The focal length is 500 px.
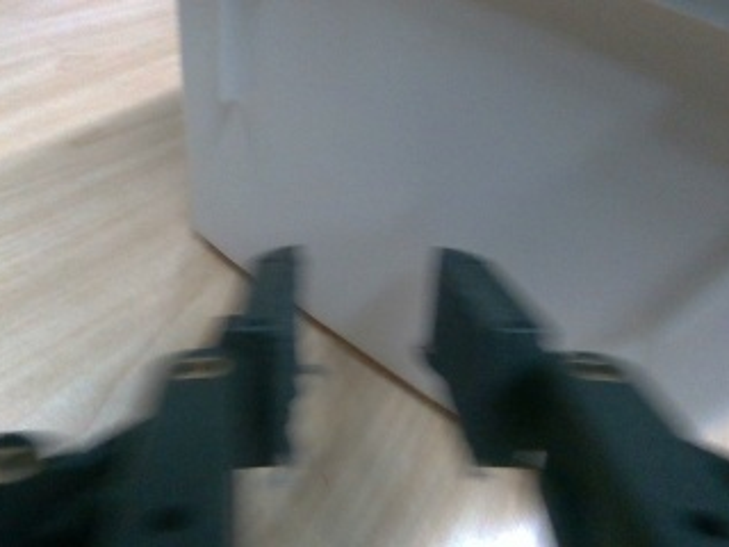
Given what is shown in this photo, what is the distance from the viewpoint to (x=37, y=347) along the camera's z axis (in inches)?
5.41

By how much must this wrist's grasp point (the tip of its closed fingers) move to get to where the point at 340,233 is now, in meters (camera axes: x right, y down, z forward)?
(-0.006, -0.018, 0.010)

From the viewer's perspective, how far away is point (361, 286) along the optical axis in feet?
0.435

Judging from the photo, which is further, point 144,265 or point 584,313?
point 144,265

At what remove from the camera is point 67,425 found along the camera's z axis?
126 millimetres

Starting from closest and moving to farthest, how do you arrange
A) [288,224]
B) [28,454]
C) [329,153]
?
1. [28,454]
2. [329,153]
3. [288,224]

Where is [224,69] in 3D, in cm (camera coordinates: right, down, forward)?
(-3.3, -4.8, 11.4)

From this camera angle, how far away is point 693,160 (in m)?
0.070

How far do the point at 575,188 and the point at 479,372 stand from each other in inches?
1.28

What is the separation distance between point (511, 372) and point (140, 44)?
274 millimetres

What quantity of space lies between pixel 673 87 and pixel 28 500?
0.303 ft

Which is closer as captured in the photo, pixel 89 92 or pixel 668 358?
pixel 668 358

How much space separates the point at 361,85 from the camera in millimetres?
93

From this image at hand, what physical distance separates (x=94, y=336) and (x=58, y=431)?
0.031m

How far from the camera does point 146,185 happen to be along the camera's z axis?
19.2 cm

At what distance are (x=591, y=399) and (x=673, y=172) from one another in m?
0.034

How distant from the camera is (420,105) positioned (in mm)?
88

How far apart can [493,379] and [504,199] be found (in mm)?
31

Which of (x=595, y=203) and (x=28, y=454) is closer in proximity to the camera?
(x=28, y=454)

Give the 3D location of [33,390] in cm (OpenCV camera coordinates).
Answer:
(-9.2, 3.3, 12.9)

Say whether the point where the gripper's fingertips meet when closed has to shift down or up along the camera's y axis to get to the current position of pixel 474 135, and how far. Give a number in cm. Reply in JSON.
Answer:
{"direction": "up", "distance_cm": 3.1}

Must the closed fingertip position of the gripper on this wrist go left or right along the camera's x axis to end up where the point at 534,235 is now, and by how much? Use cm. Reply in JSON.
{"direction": "right", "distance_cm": 3.0}

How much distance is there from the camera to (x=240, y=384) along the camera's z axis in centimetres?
7.1

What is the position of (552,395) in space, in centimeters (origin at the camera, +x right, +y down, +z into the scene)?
(2.6, 1.7, 7.1)

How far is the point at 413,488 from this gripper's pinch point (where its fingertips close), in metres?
0.059

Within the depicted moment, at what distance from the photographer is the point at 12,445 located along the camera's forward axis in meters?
0.057

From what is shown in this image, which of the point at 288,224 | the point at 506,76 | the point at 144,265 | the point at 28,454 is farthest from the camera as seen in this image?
the point at 144,265
